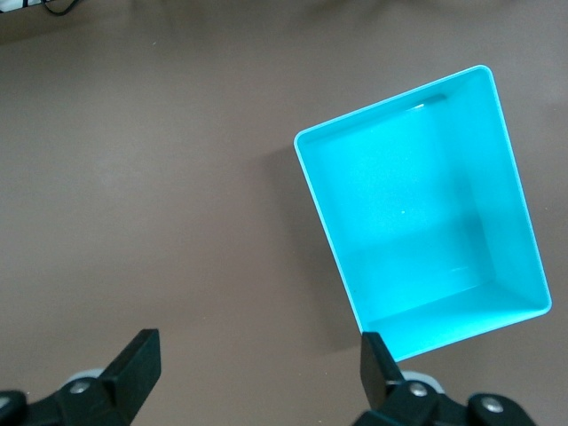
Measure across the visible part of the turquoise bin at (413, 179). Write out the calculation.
True size: about 25.7 cm
Edge pixels: (332, 249), (520, 186)
Size in the image = sqrt((520 - 332)^2 + (249 - 186)^2) = 198 px
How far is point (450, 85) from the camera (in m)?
0.438
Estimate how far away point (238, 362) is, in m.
0.557
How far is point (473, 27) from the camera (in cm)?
47.8
